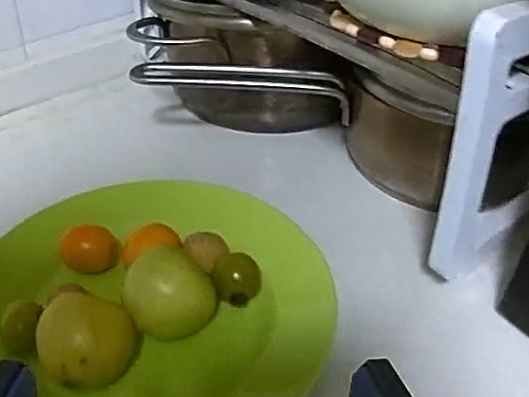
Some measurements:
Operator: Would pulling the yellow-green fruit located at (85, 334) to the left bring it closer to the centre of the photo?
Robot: No.
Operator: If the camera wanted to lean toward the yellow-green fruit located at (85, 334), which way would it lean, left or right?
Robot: Left.
